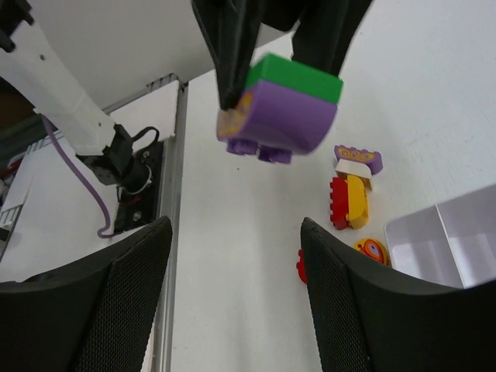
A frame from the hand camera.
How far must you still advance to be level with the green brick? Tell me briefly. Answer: Roughly 15 millimeters ahead of the tips.
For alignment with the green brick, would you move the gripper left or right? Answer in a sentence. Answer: I'd say right.
